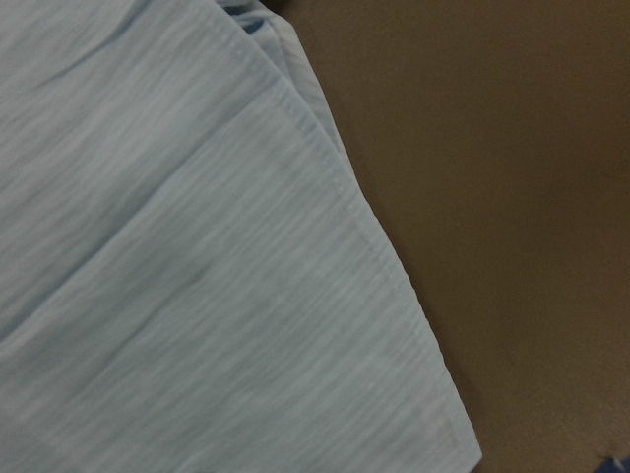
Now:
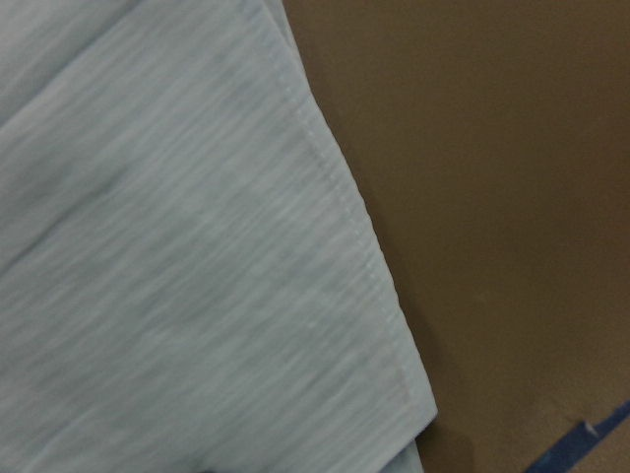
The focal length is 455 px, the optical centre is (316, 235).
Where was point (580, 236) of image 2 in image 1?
[600, 296]
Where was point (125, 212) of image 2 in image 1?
[214, 298]
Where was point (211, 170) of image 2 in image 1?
[281, 259]
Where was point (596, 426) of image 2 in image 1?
[623, 461]
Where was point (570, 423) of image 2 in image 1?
[600, 459]
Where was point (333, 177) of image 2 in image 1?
[381, 259]
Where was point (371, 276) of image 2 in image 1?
[419, 341]
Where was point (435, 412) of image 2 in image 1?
[480, 455]
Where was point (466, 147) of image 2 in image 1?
[494, 224]
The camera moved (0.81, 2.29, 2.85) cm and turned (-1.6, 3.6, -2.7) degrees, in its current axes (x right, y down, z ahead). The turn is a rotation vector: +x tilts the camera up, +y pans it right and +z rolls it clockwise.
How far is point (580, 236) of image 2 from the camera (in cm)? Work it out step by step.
In image 1: (600, 296)
Lens distortion: small
Corrected for the turn = (600, 296) rotated by (1.6, -3.6, 2.7) degrees = (558, 293)
Parallax in y = 293 − 236 = 57 px
Pixels from centre = 293 − 235 = 58 px
Depth = (focal length × move down − pixels from centre × move ahead) / parallax = (455 × 2.29 − 58 × 2.85) / 57 = (1041.95 − 165.3) / 57 = 876.65 / 57 = 15.4 cm
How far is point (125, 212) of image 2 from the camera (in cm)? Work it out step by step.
In image 1: (214, 298)
Lens distortion: small
Corrected for the turn = (214, 298) rotated by (1.6, -3.6, 2.7) degrees = (181, 280)
Parallax in y = 280 − 212 = 68 px
Pixels from centre = 280 − 235 = 45 px
Depth = (focal length × move down − pixels from centre × move ahead) / parallax = (455 × 2.29 − 45 × 2.85) / 68 = (1041.95 − 128.25) / 68 = 913.7 / 68 = 13.4 cm
